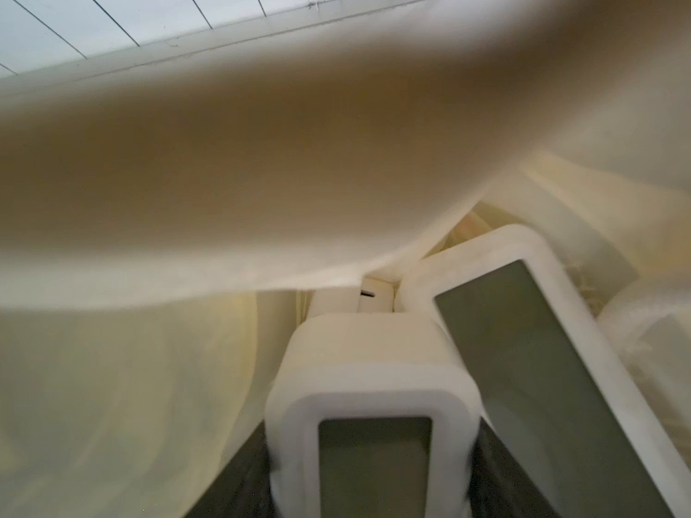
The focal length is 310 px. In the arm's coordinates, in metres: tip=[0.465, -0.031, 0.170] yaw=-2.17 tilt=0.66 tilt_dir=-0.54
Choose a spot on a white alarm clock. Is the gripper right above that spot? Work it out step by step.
White alarm clock: at (369, 375)
Going straight down, the gripper lands at: (384, 364)
Gap right in the picture ≈ -0.001 m
Gap up in the picture ≈ 0.019 m, after correcting for the viewing angle (in raw pixels, the point is below the landing spot)
Picture right, in the arm's axes = (cos(yaw), sin(yaw)) = (cos(-2.17), sin(-2.17)) = (-0.564, -0.826)
Picture up, in the arm's axes = (-sin(yaw), cos(yaw)) = (0.826, -0.564)
Move = gap right * picture right + gap up * picture up = -0.001 * (-0.564, -0.826) + 0.019 * (0.826, -0.564) = (0.016, -0.010) m
Goal = tip + move = (0.465, -0.031) + (0.016, -0.010) = (0.481, -0.041) m
Length of the move = sqrt(0.016^2 + (-0.010)^2) = 0.019 m
Lined up (within 0.02 m)? 0.019 < 0.02, so yes
